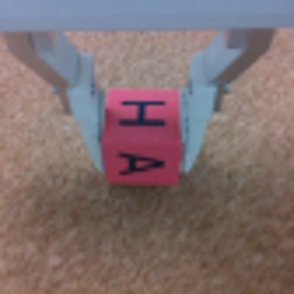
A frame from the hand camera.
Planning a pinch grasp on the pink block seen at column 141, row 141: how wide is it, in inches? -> Around 1.4in across.
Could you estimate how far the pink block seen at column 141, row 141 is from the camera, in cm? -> 16.5cm or so.
